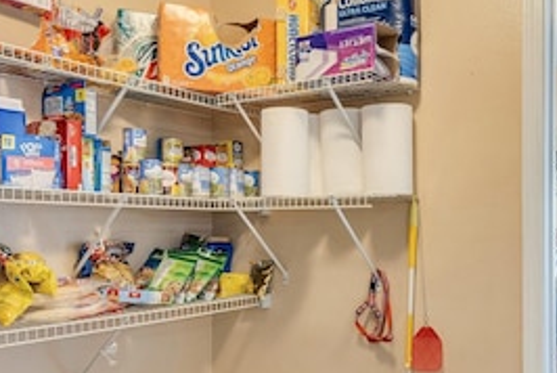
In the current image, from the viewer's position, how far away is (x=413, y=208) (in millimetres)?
1933

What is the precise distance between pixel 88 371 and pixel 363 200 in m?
1.05

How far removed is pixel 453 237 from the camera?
74.1 inches

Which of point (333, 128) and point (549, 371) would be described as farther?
point (333, 128)

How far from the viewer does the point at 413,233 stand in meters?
1.92

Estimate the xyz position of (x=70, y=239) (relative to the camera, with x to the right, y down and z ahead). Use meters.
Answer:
(-0.64, 0.18, 2.02)

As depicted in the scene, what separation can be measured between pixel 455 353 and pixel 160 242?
112 cm

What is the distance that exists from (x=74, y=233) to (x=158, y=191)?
291 millimetres

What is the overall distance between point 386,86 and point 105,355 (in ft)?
4.12

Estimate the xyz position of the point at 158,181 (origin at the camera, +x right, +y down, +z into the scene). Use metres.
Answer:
(-0.37, -0.01, 2.02)

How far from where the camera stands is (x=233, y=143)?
227 centimetres

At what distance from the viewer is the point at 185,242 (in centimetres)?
232

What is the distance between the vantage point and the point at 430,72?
1950 mm

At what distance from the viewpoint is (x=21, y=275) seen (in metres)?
1.71

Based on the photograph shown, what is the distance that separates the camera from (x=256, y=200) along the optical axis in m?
2.09

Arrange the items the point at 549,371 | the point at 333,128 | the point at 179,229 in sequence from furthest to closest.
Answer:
the point at 179,229
the point at 333,128
the point at 549,371

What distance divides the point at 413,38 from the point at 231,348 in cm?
134

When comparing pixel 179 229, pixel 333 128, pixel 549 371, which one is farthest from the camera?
pixel 179 229

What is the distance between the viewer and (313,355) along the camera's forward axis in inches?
86.2

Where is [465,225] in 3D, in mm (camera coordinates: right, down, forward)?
(584, 122, 1857)

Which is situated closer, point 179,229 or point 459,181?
point 459,181

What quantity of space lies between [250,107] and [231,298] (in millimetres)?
691
